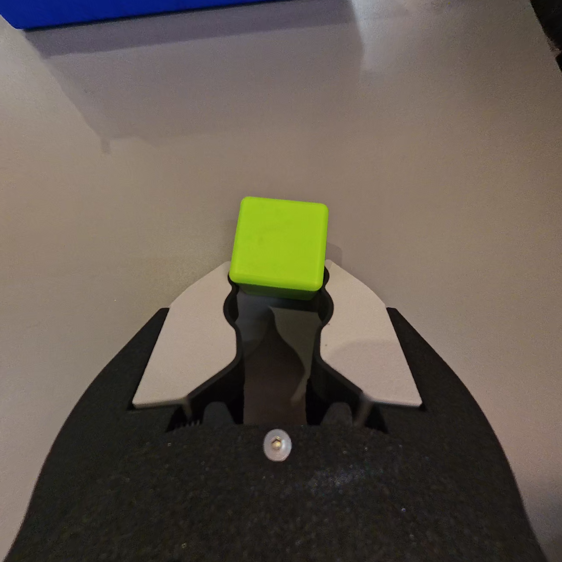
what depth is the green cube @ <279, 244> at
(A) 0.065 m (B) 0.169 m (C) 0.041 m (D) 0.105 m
(D) 0.105 m
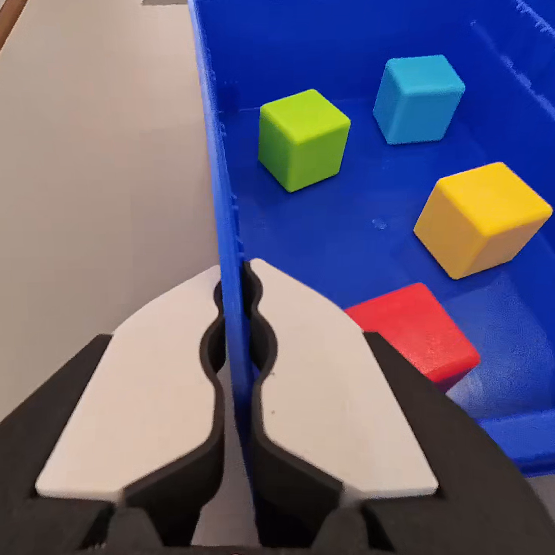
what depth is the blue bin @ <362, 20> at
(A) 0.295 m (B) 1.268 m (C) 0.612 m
(A) 0.295 m
